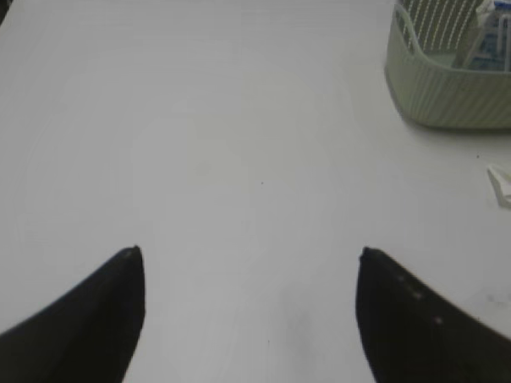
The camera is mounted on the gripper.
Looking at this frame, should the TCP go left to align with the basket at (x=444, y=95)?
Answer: no
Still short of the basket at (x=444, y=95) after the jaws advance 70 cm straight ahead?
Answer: no
